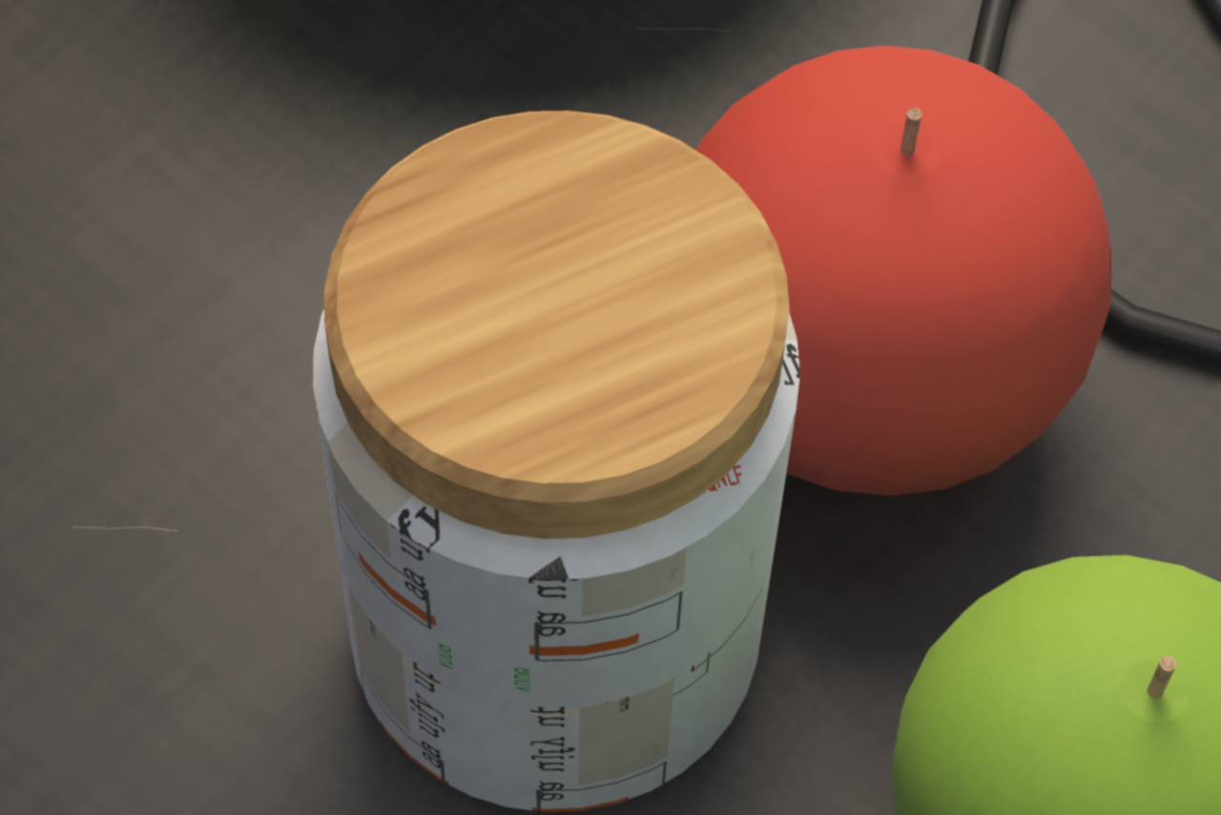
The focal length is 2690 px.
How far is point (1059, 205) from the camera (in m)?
0.462
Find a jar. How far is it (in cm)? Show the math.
Location: (555, 452)
Opposite edges: (330, 494), (793, 426)
Apparent span = √((793 - 330)² + (494 - 426)²) = 468 px
True span ≈ 7.2 cm
Depth = focal length · true span / apparent span = 2690 · 7.2 / 468 = 41.4 cm
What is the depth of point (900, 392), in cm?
45.6
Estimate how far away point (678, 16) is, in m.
0.567
